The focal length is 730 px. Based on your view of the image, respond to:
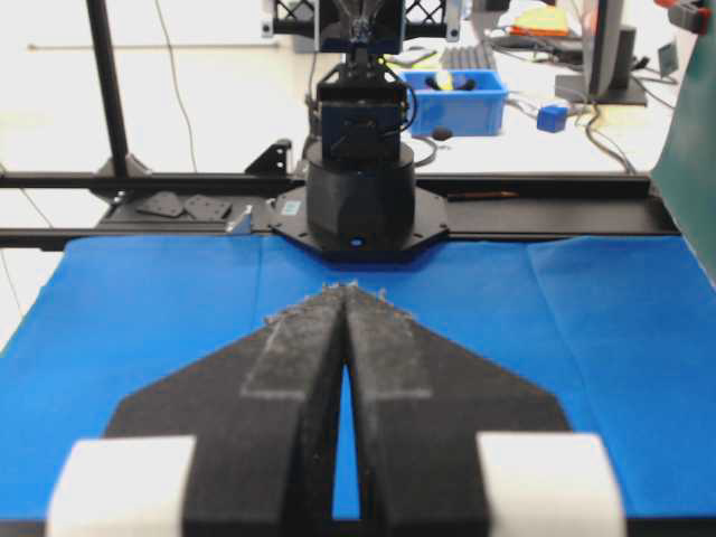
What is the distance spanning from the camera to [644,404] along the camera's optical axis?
1.544 feet

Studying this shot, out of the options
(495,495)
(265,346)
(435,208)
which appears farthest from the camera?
(435,208)

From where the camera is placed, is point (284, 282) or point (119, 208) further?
point (119, 208)

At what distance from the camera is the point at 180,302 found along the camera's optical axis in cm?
58.0

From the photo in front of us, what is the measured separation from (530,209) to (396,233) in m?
0.174

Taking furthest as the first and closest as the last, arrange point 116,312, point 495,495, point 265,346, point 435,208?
point 435,208 > point 116,312 > point 265,346 > point 495,495

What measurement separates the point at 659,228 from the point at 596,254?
11.2 cm

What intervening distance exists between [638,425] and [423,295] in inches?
7.69

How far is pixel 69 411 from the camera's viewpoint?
1.528ft

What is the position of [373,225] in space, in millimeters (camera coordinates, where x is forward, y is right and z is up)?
(650, 18, 48)

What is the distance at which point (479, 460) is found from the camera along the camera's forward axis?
7.8 centimetres

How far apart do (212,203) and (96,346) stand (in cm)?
28.4

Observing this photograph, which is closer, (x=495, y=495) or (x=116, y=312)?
(x=495, y=495)

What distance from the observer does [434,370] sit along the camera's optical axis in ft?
0.322

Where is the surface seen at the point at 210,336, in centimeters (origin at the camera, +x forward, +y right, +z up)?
(54.0, -10.6, -4.2)

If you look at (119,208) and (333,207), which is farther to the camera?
(119,208)

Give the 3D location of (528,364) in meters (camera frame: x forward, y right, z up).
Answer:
(0.509, 0.123, -0.060)

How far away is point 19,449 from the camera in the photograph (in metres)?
0.438

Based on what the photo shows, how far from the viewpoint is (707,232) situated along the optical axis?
0.598 m

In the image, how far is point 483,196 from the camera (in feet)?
2.545

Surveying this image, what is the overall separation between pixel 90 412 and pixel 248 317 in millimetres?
143

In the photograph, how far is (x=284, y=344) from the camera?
112mm

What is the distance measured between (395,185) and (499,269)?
0.382 feet
